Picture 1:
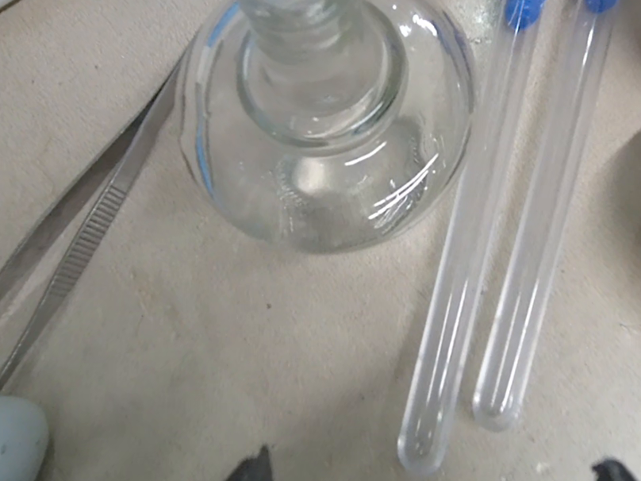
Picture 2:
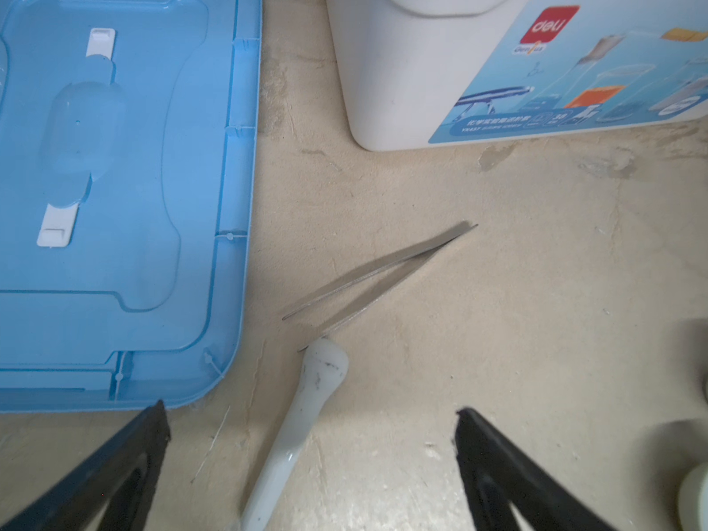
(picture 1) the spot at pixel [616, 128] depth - 16.8 centimetres
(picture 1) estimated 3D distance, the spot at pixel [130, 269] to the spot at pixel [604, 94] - 16.9 centimetres
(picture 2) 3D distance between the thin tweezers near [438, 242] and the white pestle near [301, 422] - 13.5 centimetres
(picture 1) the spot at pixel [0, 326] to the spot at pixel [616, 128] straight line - 20.9 centimetres
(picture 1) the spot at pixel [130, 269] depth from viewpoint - 18.9 centimetres
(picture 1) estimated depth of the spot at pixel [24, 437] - 16.6 centimetres
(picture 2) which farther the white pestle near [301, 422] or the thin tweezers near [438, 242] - the thin tweezers
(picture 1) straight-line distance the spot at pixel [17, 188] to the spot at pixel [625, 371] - 20.5 centimetres
